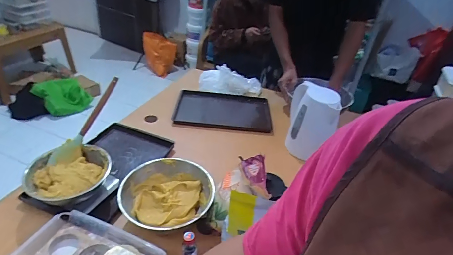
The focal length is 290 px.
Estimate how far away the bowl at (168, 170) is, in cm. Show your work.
Endpoints: (117, 193), (214, 193)
True size ≈ 23.8 cm
Size in the image = 214 - 117 = 97 px
Depth = focal length * true size / size in the image = 290 * 23.8 / 97 = 71.2 cm
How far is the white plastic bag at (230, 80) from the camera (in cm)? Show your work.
Endpoints: (199, 77), (260, 83)
True size ≈ 27.7 cm
Size in the image = sqrt((260 - 199)^2 + (83 - 77)^2) = 61 px
Depth = focal length * true size / size in the image = 290 * 27.7 / 61 = 131.7 cm
